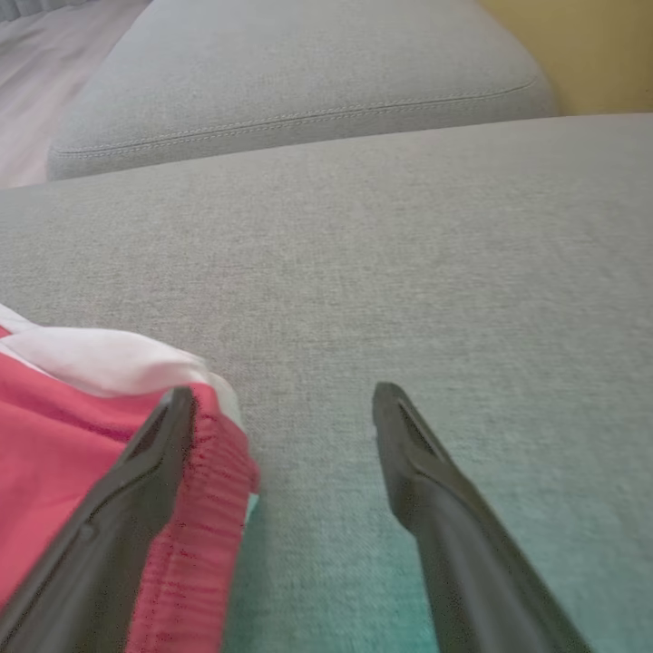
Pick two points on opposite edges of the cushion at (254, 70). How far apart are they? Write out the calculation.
Physical size ≈ 49.1 cm
Edges: (81, 93), (512, 37)
Apparent size = √((512 − 81)² + (93 − 37)²) = 435 px
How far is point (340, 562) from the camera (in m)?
0.123
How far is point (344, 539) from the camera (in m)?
0.127
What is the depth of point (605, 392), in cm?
14.5
